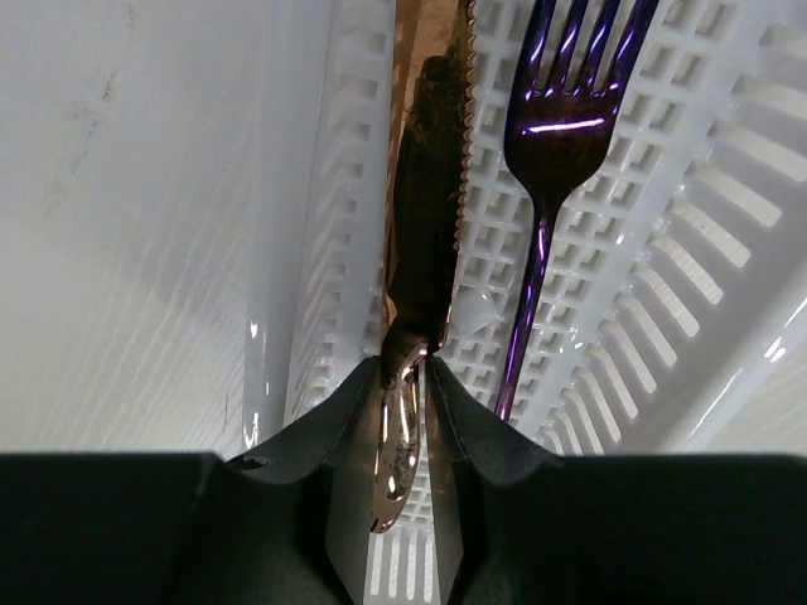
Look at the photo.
Prompt: Vertical direction only, in the image: which way is the white basket @ 673,296 from the glossy purple metal fork @ 561,119, up or down?
Response: down

Prompt: In image coordinates, is the end effector's position right of the glossy purple metal fork @ 561,119? Write 1 for yes and 0 for no.
Response: 0

Prompt: Moving left or right — which one takes the gripper away from the white basket @ 673,296?
Response: left

